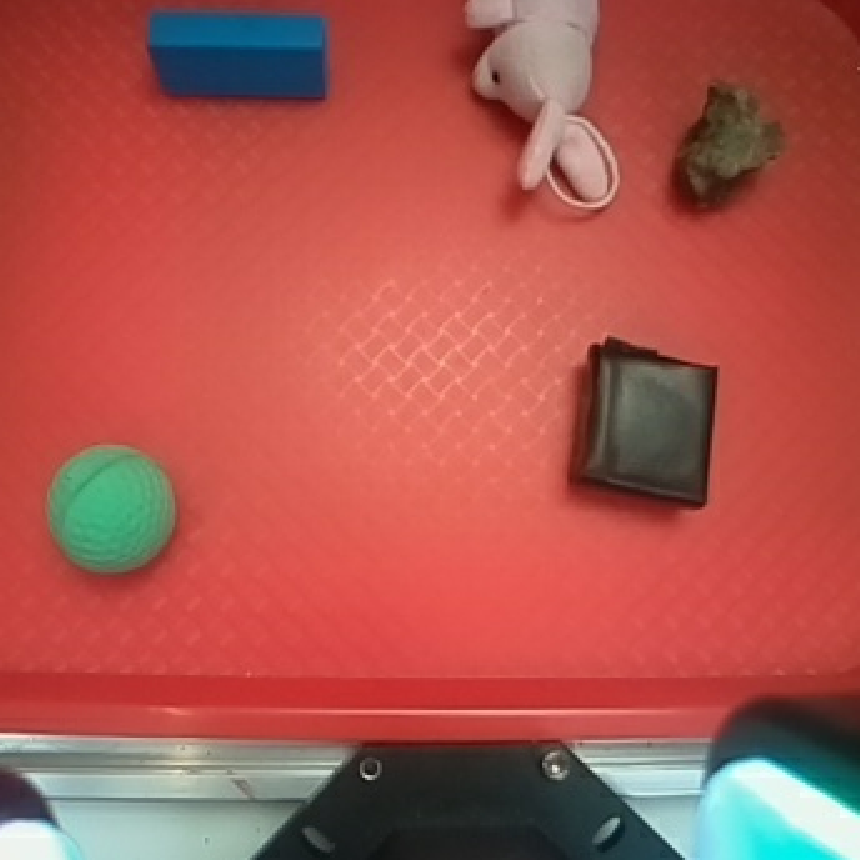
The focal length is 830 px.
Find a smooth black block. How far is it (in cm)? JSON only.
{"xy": [646, 421], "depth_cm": 28.8}
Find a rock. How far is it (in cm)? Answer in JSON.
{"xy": [733, 146], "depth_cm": 29.8}
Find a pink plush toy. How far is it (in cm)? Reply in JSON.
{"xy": [538, 51], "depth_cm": 29.5}
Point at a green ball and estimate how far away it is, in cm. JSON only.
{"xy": [108, 508], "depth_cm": 26.6}
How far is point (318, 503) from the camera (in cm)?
29.7
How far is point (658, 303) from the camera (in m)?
0.307
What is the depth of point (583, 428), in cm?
29.3
